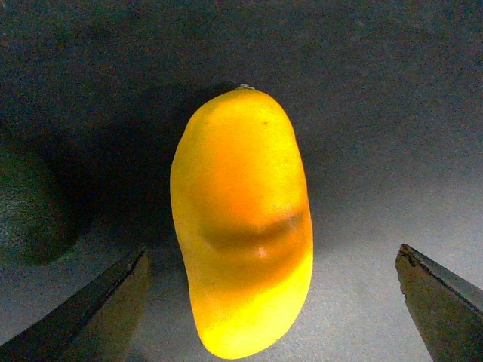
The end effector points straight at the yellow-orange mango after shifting 0.8 centimetres to the left and 0.1 centimetres up.
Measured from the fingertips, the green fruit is 9.8 centimetres away.
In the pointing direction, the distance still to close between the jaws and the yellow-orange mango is 1.2 centimetres.
